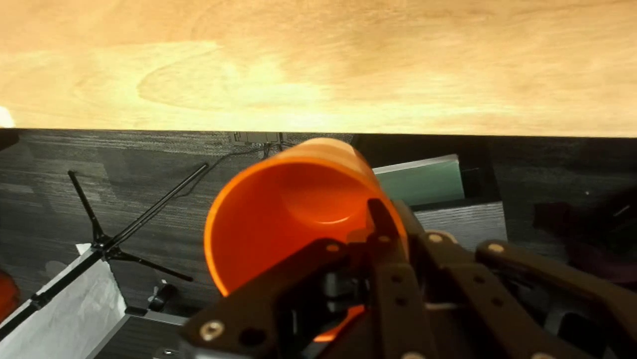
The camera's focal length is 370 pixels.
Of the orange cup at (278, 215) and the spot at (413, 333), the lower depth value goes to the spot at (413, 333).
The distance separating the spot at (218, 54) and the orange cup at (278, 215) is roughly 13.8 cm.
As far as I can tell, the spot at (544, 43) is 21.1 cm from the camera.
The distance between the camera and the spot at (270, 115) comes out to 28.1 cm.
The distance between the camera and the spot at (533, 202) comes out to 101.9 cm.
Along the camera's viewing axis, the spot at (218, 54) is 26.8 cm out.
